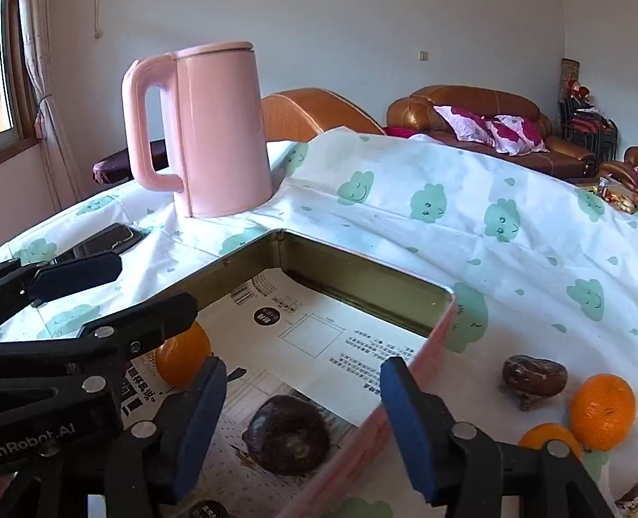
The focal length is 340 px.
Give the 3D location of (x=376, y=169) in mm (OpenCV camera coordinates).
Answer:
(75, -116, 424)

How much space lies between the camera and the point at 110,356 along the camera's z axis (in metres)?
0.09

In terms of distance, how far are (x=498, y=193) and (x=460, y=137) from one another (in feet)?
6.83

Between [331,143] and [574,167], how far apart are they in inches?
120.79

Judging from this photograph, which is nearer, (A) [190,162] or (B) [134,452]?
(B) [134,452]

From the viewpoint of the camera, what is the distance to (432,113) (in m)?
2.31

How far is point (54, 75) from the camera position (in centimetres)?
149.4

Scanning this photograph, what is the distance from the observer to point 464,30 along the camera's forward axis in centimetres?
244.4

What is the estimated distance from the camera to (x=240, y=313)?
23.9 centimetres

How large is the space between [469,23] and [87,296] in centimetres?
357.0

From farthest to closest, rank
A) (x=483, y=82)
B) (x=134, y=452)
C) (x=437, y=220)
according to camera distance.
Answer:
(x=483, y=82) → (x=437, y=220) → (x=134, y=452)

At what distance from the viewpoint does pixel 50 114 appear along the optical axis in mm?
1362

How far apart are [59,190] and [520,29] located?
447.7cm

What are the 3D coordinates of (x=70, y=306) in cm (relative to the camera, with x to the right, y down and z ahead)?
(-22.8, 4.1, 24.7)

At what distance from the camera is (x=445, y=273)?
10.73 inches

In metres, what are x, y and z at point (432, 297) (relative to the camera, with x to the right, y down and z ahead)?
(0.069, 0.023, 0.198)

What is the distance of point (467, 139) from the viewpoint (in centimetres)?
211.8

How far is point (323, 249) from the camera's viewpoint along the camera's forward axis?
24.3 centimetres

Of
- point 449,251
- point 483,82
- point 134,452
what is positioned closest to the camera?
point 134,452

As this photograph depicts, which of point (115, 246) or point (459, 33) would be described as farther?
point (459, 33)

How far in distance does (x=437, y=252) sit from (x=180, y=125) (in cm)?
31.6

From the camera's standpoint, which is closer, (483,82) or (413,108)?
(413,108)

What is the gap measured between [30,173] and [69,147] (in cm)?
32.1
